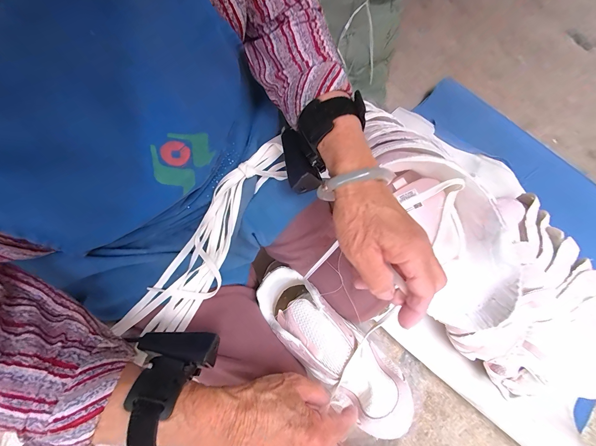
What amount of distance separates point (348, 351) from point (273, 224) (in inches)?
7.08

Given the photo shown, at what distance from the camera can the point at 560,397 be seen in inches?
21.74

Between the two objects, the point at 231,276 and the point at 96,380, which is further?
the point at 231,276

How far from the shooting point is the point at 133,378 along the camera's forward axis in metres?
0.218

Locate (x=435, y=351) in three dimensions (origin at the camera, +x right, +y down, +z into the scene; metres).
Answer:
(0.319, 0.296, 0.627)

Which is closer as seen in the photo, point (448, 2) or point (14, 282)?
point (14, 282)

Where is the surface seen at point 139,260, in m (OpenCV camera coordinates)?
(-0.181, 0.042, 0.309)

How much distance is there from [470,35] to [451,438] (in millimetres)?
1196

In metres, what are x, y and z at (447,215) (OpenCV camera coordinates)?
(0.173, -0.009, 0.315)

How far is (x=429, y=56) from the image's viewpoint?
938 mm

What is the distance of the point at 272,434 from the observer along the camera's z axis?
0.223 metres

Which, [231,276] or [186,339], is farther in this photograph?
[231,276]

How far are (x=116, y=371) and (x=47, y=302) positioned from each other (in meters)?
0.093

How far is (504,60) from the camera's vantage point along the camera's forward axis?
0.892 metres

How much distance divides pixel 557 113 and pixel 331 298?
1.008 metres

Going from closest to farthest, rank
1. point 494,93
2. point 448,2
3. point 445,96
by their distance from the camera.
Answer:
point 445,96 → point 494,93 → point 448,2

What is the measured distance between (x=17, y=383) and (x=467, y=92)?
1021 millimetres

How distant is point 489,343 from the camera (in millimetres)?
525

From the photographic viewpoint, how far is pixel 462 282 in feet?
1.028

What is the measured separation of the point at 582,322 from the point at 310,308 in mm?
587

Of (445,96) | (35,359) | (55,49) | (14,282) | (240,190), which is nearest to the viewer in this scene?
(55,49)

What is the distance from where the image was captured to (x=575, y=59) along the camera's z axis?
892 millimetres

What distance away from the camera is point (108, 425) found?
0.199 meters
